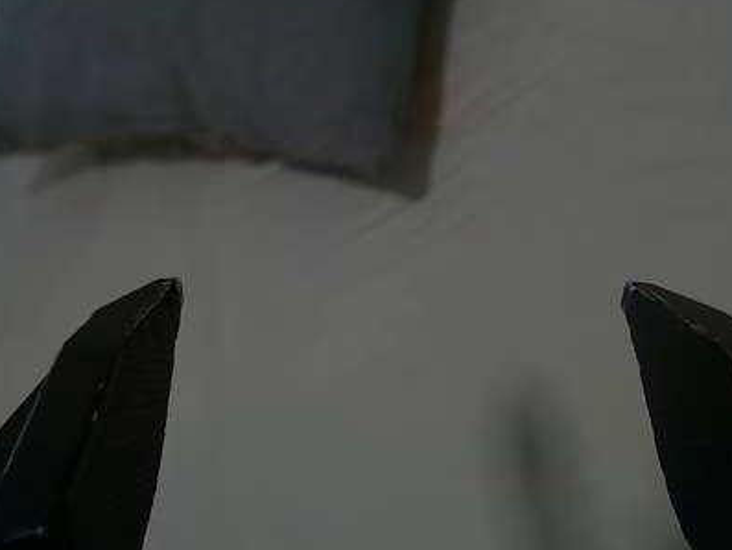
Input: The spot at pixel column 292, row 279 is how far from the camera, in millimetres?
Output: 370 mm.
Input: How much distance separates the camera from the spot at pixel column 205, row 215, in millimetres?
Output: 433 mm.
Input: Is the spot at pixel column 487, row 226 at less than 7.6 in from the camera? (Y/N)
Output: N.
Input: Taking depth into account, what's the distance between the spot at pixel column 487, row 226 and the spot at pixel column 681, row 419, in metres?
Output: 0.224 m.
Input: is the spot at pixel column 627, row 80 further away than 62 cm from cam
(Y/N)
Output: N.
